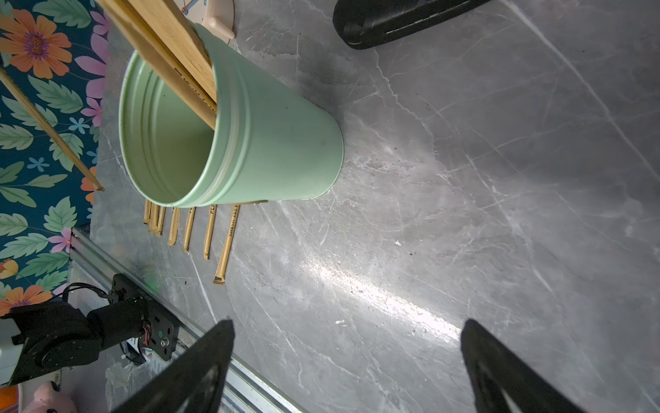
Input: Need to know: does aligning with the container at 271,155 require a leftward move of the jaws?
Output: Yes.
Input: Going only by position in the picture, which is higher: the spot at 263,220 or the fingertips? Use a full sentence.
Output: In the picture, the spot at 263,220 appears higher than the fingertips.
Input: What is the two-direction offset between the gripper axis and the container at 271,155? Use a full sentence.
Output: To center the container at 271,155 on the tool axis, the gripper moves 49 mm left and 43 mm up.
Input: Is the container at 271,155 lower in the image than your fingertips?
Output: No.
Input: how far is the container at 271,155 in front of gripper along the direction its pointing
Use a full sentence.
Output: For the fingertips to be even with the container at 271,155, the arm must advance 93 mm.
